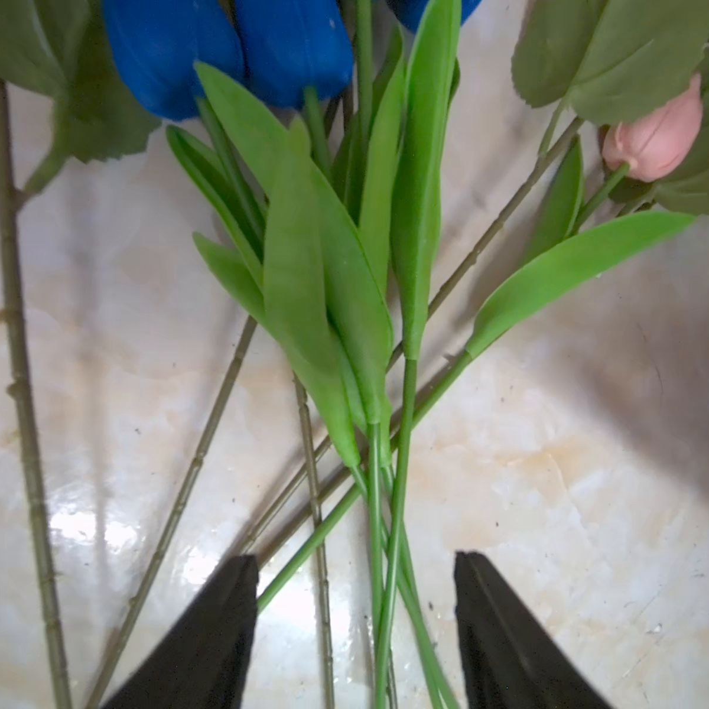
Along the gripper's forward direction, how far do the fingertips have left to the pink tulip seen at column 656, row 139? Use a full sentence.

The approach depth from the fingertips to the pink tulip seen at column 656, row 139 is about 14.0 cm.

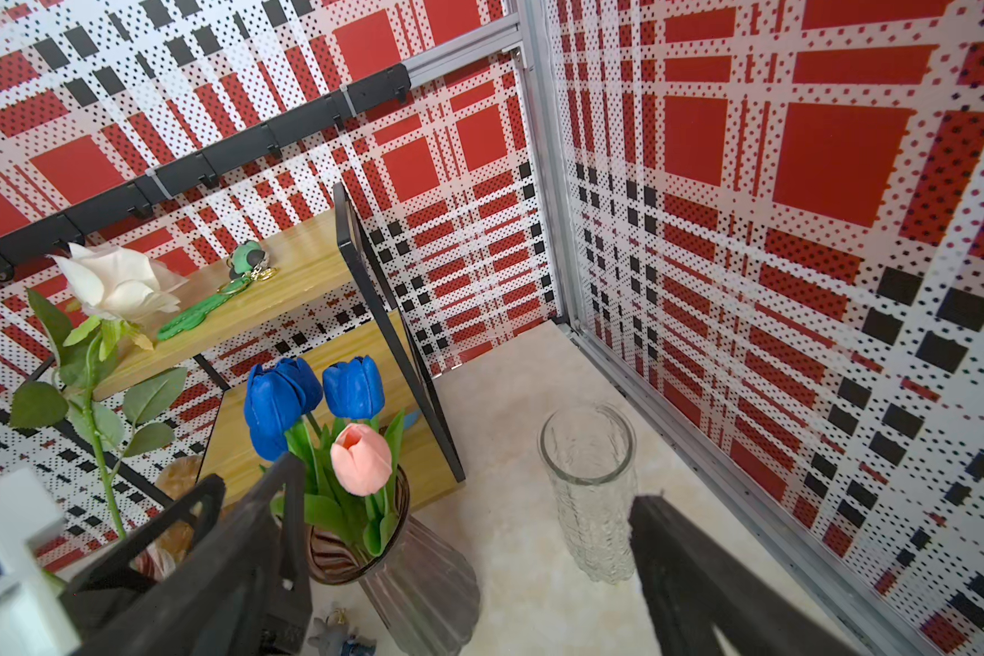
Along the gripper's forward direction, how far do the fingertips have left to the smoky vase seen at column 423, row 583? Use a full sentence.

The approach depth from the fingertips to the smoky vase seen at column 423, row 583 is about 14.2 cm.

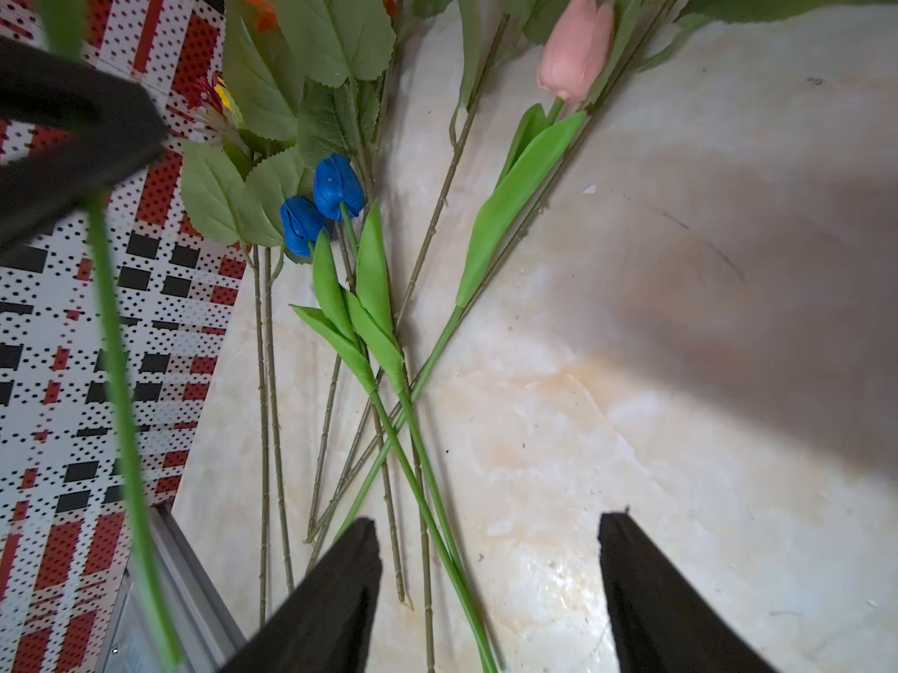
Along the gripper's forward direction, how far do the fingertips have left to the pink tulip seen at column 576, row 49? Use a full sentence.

The approach depth from the fingertips to the pink tulip seen at column 576, row 49 is about 16.3 cm.

